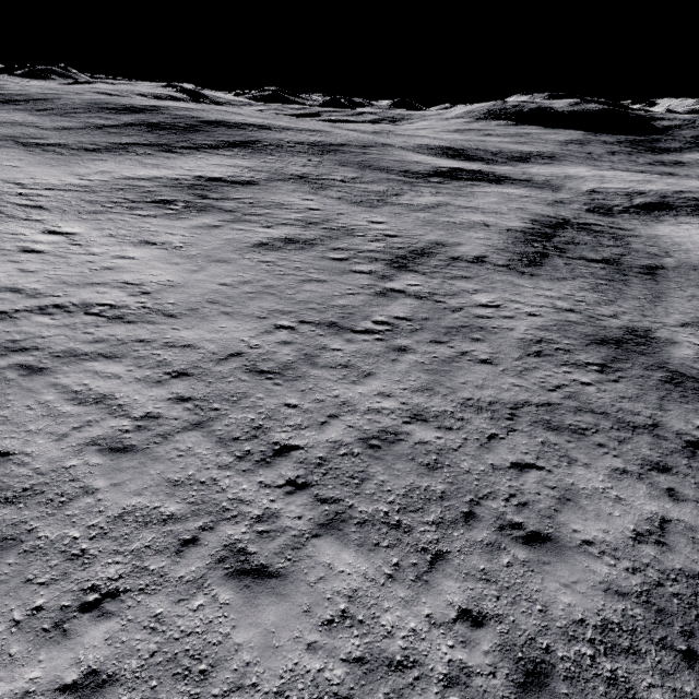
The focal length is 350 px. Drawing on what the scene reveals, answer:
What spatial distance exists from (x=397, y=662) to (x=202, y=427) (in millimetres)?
6292

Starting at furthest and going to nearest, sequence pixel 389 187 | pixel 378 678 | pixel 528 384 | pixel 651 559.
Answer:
pixel 389 187 > pixel 528 384 > pixel 651 559 > pixel 378 678

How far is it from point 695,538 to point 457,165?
176 ft

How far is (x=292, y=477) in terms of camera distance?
8008mm

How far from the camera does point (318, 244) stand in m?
21.9

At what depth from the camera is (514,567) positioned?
23.2 ft

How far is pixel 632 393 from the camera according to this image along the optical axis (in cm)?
1237

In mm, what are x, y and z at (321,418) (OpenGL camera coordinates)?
(-769, -1916, -9656)

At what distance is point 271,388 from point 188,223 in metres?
17.6

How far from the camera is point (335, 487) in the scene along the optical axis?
796cm

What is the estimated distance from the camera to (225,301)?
14.5m

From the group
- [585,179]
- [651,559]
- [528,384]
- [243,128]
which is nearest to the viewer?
[651,559]

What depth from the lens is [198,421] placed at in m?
8.98

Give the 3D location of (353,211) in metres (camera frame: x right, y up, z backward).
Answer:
(0.31, 11.38, -28.78)

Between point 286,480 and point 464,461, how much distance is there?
4.57 m

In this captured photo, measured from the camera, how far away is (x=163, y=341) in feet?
38.0

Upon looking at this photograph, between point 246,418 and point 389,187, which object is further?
point 389,187

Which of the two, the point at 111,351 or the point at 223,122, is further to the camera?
the point at 223,122

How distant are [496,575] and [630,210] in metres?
45.7

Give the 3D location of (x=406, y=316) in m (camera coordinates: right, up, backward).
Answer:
(2.51, 1.46, -15.32)

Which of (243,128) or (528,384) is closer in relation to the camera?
(528,384)

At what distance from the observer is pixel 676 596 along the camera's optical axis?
701cm

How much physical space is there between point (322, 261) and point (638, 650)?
1807 cm
